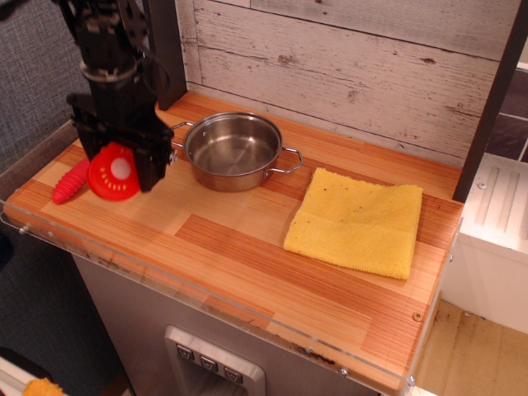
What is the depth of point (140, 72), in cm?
38.6
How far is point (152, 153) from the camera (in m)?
0.40
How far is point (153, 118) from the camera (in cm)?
40.1
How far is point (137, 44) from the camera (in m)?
0.36
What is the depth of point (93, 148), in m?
0.43
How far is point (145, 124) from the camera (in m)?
0.39
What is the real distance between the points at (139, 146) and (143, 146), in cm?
0.7
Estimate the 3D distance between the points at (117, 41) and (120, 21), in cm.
1.4
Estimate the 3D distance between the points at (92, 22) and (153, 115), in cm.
8.5
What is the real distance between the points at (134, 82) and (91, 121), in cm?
6.2
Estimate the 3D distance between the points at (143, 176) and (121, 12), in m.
0.14
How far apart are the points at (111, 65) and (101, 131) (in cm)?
7.7
